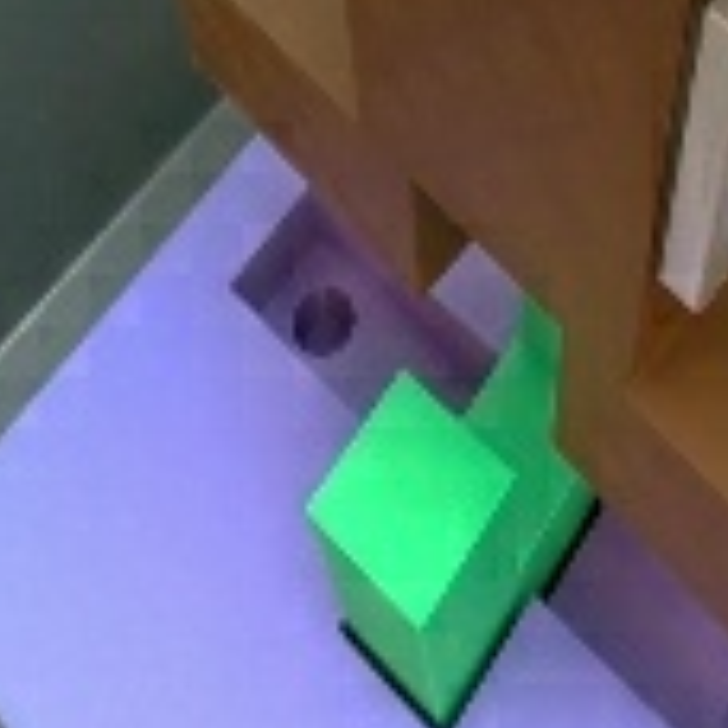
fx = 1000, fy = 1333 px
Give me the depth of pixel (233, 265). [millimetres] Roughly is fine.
291 mm.
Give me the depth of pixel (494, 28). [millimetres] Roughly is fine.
131 mm.
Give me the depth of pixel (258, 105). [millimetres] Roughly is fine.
215 mm.
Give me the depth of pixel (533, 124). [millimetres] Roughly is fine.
136 mm.
